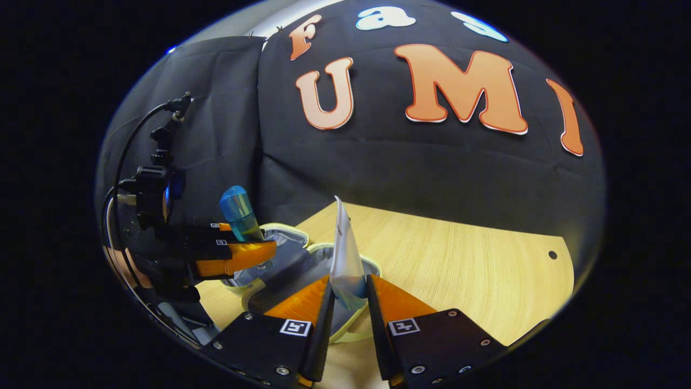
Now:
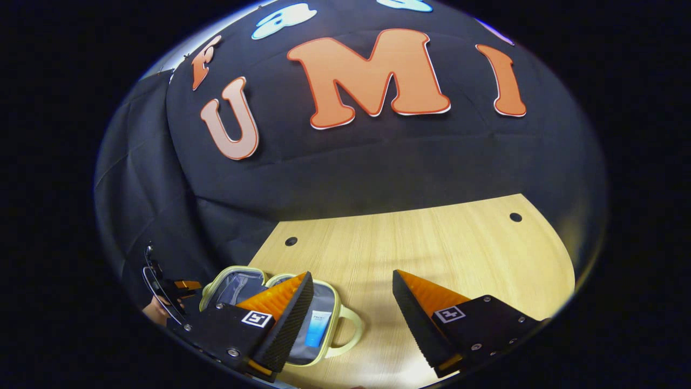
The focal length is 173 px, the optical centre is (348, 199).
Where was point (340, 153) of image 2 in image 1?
[424, 147]
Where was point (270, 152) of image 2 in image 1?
[357, 129]
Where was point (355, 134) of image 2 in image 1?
[442, 134]
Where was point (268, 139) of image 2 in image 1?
[359, 117]
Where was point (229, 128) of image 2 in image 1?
[323, 99]
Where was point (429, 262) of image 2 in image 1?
[472, 276]
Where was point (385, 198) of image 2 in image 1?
[449, 204]
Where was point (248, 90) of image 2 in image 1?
[353, 70]
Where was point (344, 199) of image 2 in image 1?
[411, 194]
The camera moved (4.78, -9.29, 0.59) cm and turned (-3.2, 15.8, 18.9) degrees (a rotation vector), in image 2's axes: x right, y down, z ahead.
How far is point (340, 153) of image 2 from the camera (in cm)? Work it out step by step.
Same point in image 1: (424, 147)
Lens distortion: too large to triangulate
Depth: about 46.1 cm
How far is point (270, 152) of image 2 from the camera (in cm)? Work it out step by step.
Same point in image 1: (357, 129)
Lens distortion: too large to triangulate
Depth: about 47.9 cm
